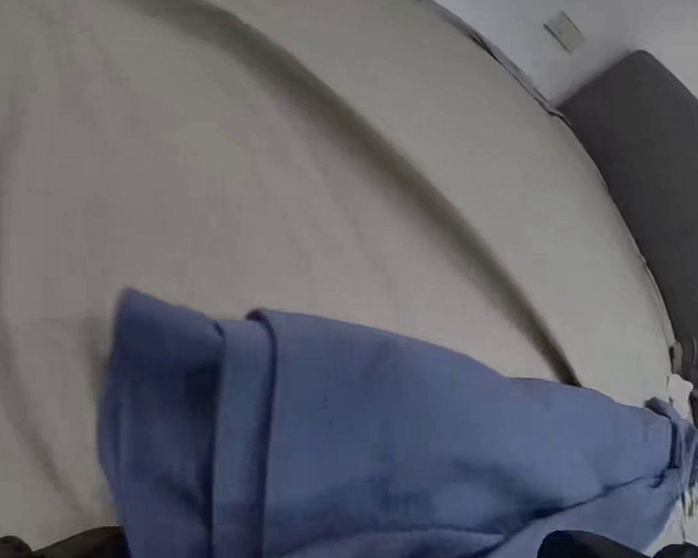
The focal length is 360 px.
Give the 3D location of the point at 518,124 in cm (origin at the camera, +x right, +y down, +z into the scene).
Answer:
(26.9, -26.5, 52.9)

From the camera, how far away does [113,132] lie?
12.3cm

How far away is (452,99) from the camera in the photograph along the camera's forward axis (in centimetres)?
36.8

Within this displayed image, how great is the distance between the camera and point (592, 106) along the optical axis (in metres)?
1.137

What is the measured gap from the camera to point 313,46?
24.7 cm

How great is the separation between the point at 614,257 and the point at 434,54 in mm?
452

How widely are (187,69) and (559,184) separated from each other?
0.518 metres

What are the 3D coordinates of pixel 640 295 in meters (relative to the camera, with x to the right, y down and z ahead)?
(0.622, -0.002, 0.620)

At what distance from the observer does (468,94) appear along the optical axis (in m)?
0.430

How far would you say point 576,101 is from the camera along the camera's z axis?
1.204 metres

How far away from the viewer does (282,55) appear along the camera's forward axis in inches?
8.44

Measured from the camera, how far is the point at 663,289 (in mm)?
818

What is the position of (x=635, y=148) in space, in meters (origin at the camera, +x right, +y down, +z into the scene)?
(0.964, -0.512, 0.966)

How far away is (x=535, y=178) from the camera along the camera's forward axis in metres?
0.411

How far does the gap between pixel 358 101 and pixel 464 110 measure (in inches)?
7.64
